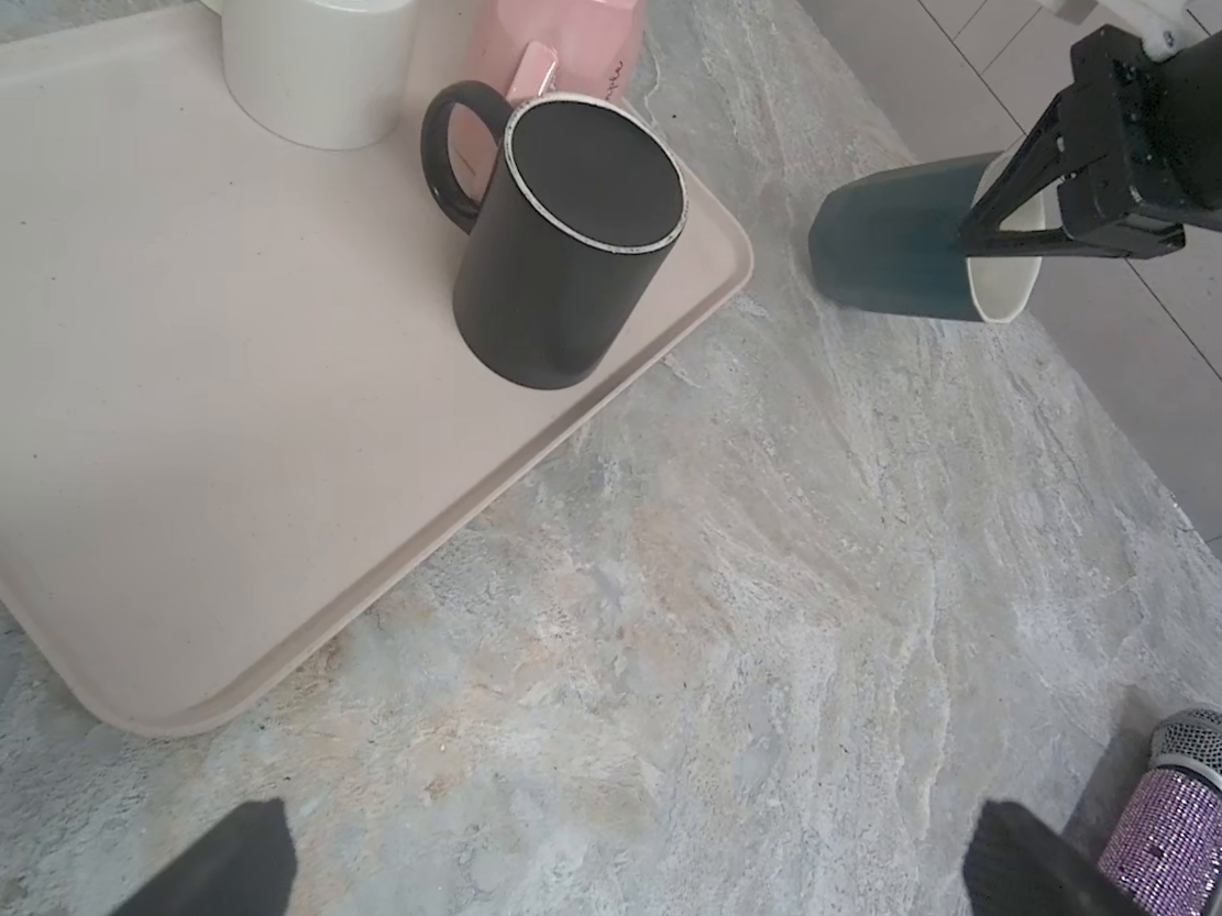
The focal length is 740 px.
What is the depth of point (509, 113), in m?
0.31
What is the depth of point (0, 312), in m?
0.27
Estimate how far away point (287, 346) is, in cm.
31.0
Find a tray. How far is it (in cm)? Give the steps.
Pixel: (119, 306)
Edge pixels: (64, 32), (460, 526)
Span in the image = √((460 - 64)² + (526 - 32)²) = 633 px
Real span ≈ 27.0 cm
Depth = focal length · real span / span in the image = 740 · 27.0 / 633 = 31.6 cm
